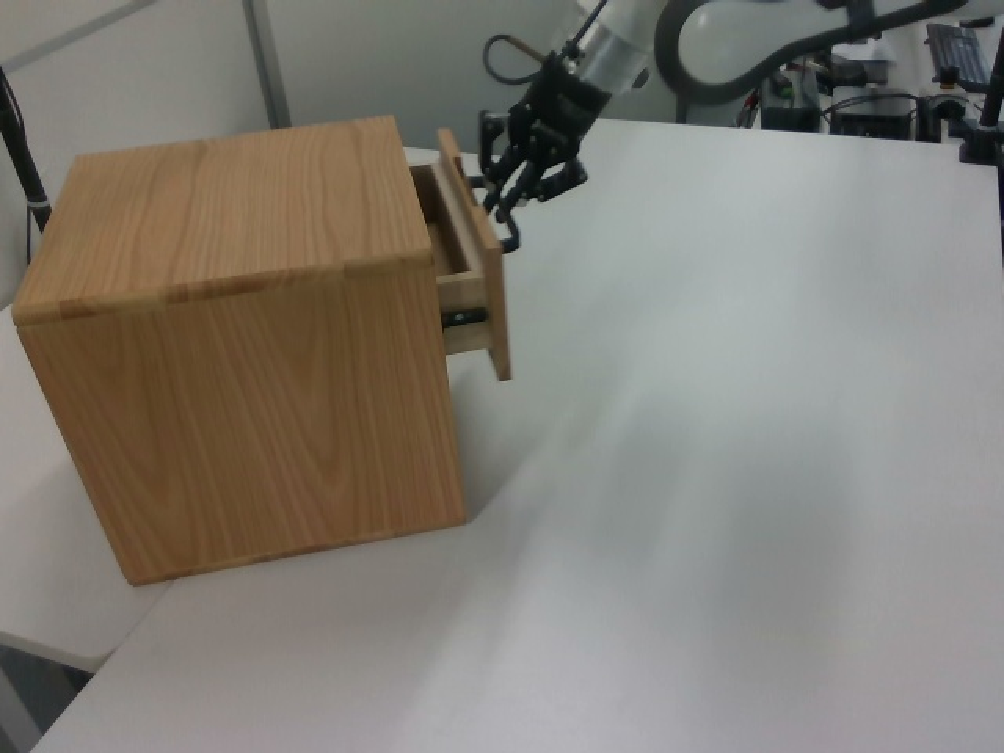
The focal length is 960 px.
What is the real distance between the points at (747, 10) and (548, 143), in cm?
25.8
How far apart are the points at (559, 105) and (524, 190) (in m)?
0.107
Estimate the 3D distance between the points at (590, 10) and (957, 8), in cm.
30.9
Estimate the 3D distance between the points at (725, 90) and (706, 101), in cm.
2.3
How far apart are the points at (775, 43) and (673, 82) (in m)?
0.088
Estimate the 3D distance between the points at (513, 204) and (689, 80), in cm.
26.3
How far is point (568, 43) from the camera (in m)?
0.899
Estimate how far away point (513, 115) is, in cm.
95.4
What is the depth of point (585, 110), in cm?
93.1
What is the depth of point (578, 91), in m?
0.917
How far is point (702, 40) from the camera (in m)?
0.782
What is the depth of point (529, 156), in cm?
98.1
